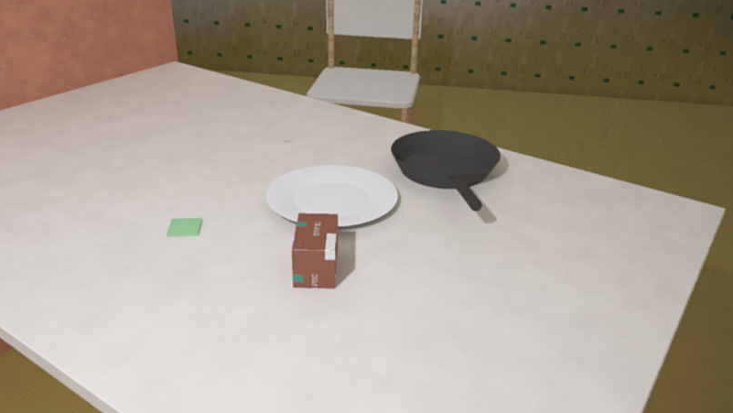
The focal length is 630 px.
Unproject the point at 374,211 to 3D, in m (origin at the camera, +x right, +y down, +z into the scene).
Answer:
(0.016, 0.009, 1.208)

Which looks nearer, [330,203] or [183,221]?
[183,221]

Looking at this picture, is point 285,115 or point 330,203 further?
point 285,115

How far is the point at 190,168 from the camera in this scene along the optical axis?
4.520ft

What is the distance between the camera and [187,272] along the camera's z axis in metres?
1.04

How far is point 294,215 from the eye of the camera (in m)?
1.18

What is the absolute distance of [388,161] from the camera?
56.48 inches

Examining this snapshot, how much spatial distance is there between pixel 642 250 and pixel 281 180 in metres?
0.70

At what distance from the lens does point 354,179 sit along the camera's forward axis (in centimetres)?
133.0

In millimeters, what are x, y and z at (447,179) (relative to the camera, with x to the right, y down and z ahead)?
(167, -54, 1294)

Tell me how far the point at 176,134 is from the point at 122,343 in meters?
0.77

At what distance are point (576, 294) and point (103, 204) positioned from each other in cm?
89.0

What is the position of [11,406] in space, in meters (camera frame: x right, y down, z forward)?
(-0.961, 0.539, 1.696)

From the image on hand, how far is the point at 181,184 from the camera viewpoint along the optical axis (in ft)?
4.30

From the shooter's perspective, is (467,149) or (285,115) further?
(285,115)

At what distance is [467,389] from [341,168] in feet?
2.15

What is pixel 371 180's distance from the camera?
1320 millimetres

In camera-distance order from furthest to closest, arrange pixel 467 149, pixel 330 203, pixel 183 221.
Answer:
pixel 467 149 > pixel 330 203 > pixel 183 221

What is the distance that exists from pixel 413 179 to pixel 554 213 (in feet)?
0.97

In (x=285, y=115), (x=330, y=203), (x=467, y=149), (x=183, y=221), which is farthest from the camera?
(x=285, y=115)

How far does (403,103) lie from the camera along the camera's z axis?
253.0cm

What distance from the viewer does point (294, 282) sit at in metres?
1.00

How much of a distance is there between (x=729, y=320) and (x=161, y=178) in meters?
1.86
